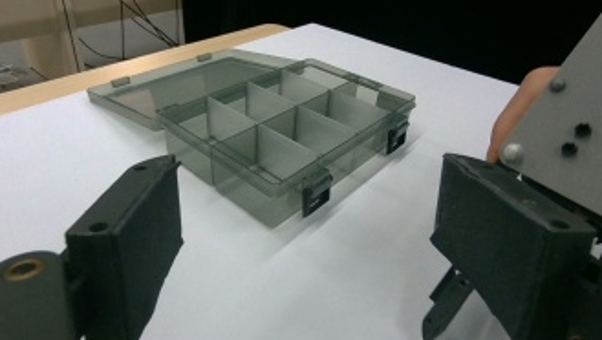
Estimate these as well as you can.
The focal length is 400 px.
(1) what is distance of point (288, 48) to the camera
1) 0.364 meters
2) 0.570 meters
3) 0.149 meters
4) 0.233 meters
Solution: 2
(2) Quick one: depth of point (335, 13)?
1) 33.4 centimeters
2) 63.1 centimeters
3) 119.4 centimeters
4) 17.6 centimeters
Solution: 3
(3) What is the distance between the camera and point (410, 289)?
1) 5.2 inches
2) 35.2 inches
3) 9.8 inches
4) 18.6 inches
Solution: 3
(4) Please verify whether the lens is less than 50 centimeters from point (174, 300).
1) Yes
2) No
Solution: 1
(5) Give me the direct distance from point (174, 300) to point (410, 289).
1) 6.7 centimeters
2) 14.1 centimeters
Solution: 2
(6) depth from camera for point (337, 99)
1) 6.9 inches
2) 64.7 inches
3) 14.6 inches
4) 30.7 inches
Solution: 3
